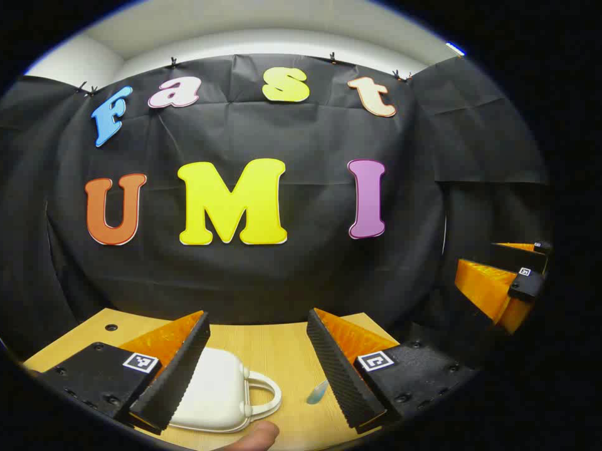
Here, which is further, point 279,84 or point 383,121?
point 383,121

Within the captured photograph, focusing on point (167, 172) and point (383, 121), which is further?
point (383, 121)

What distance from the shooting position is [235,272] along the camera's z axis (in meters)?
0.56

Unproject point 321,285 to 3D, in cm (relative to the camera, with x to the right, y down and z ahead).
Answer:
(7.3, 22.3, 63.2)

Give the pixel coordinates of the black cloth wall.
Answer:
(264, 276)

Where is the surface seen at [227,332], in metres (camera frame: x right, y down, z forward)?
(-0.218, 0.392, 0.523)

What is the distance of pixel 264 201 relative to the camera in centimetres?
56.7

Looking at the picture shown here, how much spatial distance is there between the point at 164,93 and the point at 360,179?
817 millimetres

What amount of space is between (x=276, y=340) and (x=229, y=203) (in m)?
0.49

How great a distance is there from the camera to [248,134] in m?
0.55

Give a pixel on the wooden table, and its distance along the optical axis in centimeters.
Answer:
(270, 351), 45.4 centimeters

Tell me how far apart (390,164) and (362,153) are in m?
0.13

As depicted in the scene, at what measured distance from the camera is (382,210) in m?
0.66

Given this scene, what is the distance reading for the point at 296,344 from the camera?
494 millimetres

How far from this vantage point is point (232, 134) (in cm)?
54.1

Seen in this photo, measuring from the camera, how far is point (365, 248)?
66.0 centimetres

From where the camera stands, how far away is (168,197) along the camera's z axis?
512 millimetres

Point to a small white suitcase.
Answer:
(217, 388)

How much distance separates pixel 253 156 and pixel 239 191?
130mm
